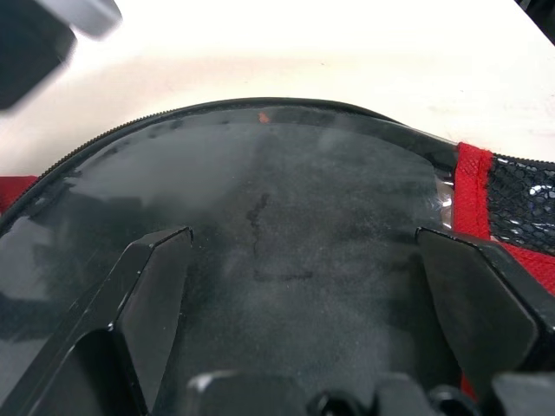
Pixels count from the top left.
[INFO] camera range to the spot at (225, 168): 134 mm
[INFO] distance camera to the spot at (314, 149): 136 mm
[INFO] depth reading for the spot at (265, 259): 108 mm
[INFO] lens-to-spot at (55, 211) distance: 120 mm
